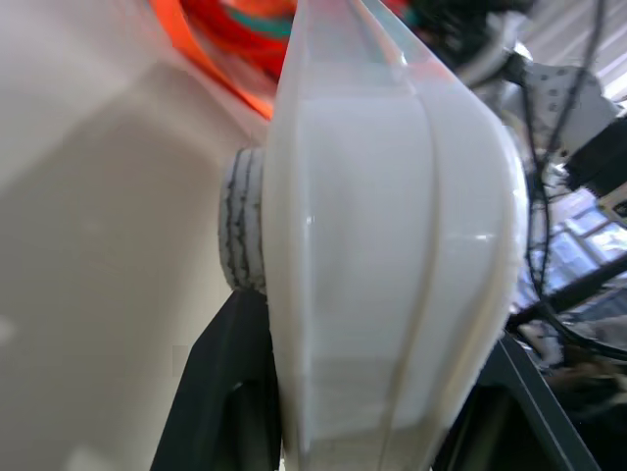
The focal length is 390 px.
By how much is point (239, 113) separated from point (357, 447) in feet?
0.777

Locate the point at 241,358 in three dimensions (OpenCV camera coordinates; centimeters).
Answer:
(-1.2, 2.0, 6.3)

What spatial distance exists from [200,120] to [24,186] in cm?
11.2

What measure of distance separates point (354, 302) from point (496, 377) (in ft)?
0.090

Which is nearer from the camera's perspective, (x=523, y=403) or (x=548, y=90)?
(x=523, y=403)

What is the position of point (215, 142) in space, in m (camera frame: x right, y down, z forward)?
(-0.057, -0.054, 0.222)

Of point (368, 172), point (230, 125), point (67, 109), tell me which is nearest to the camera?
point (368, 172)

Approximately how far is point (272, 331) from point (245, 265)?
1.4 centimetres

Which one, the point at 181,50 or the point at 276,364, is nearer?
the point at 276,364

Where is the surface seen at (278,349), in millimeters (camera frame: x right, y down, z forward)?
(-5, 18, 60)

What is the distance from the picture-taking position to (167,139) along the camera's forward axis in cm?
19.6

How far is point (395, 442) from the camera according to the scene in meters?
0.061

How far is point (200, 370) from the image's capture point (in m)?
0.062

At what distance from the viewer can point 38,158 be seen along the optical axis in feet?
0.454

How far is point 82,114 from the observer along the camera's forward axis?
165mm

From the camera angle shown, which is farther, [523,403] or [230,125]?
[230,125]

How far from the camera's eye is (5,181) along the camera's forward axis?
0.125m

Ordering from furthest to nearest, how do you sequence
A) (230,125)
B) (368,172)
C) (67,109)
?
(230,125)
(67,109)
(368,172)

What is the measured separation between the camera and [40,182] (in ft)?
0.439

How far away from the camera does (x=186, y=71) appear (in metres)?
0.241

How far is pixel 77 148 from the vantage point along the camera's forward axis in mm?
154
